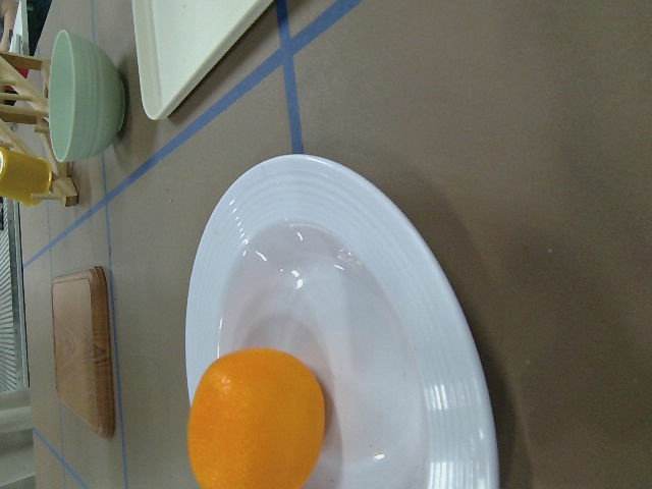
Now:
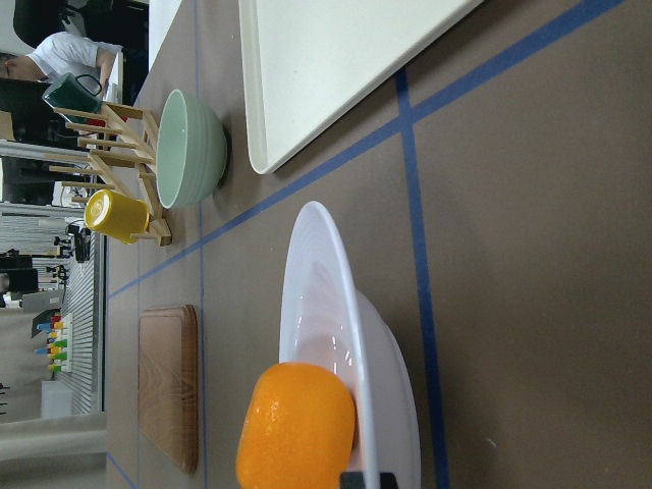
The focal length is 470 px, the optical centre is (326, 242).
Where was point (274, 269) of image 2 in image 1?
[174, 221]
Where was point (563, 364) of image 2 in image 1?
hidden
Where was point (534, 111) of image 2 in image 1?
[399, 33]
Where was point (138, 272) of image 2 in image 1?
[49, 237]
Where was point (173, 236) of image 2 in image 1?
[80, 195]
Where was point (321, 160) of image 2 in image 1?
[212, 101]
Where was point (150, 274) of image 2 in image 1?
[60, 238]
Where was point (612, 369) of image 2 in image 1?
[465, 288]
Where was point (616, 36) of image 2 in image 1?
out of view
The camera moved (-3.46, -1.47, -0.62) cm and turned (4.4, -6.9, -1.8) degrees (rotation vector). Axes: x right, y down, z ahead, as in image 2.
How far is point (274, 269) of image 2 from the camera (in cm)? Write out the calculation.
Match in image 1: (174, 221)
Lens distortion: small
Without the rotation = (174, 221) rotated by (-4.4, 6.9, 1.8) degrees = (235, 253)
Parallax in x = 235 - 274 = -39 px
Pixels from centre = 235 - 326 = -91 px
Depth = (focal length * move right - pixels from centre * move ahead) / parallax = (470 * (-3.46) - (-91) * (-0.62)) / (-39) = (-1626.2 - 56.42) / (-39) = -1682.62 / (-39) = 43.1 cm
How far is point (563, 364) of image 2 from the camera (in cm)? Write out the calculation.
Match in image 1: hidden, so can't triangulate
Depth ~ 19.5 cm
